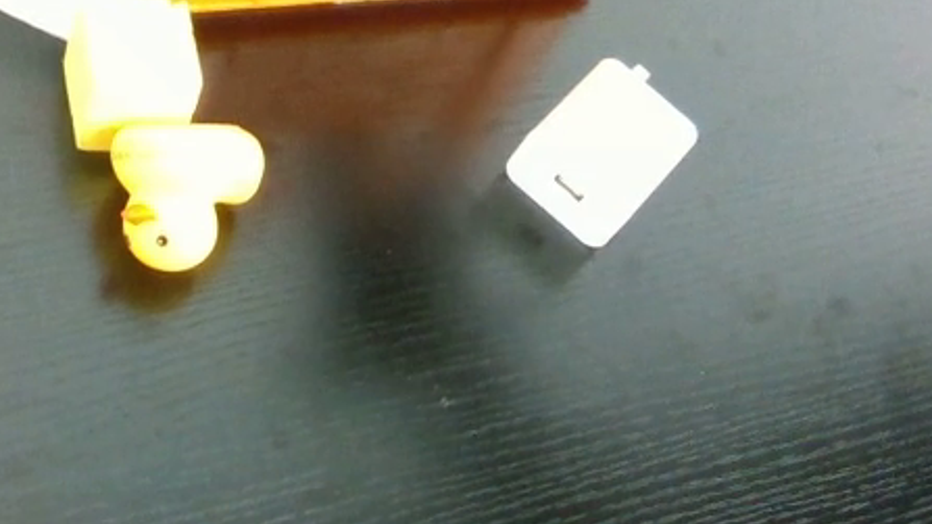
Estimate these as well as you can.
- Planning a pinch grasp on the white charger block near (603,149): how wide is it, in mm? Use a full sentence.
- The breadth of the white charger block near (603,149) is about 59 millimetres.
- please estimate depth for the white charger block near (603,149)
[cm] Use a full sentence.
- Along the camera's viewing axis, the white charger block near (603,149) is 46.1 centimetres out.
